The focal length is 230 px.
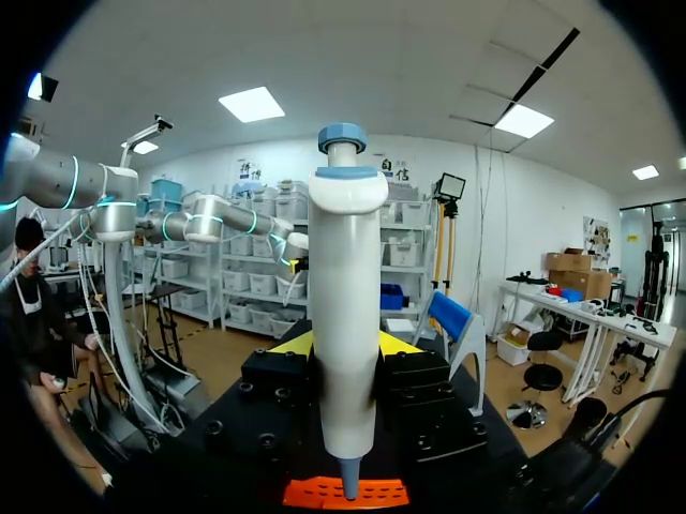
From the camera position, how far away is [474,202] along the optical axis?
2584 millimetres

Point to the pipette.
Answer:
(344, 290)

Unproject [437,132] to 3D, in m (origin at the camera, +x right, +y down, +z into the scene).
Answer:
(1.146, -1.505, 2.432)

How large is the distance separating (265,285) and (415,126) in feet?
8.441

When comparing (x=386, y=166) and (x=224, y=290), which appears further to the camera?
(x=386, y=166)

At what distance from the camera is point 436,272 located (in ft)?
6.588

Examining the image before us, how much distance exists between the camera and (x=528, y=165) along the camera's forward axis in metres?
2.457

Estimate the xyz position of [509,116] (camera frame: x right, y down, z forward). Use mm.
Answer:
(1753, -1455, 1647)

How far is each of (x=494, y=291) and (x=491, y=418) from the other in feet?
9.091

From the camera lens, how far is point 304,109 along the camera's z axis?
2164mm

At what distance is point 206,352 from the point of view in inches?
70.86

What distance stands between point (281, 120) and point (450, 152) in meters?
2.230

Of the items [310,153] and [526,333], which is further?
[310,153]

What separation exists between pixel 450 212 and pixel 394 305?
3.589 ft

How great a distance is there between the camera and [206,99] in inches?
65.51

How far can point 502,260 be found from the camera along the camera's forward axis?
8.361ft

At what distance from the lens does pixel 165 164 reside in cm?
311.3
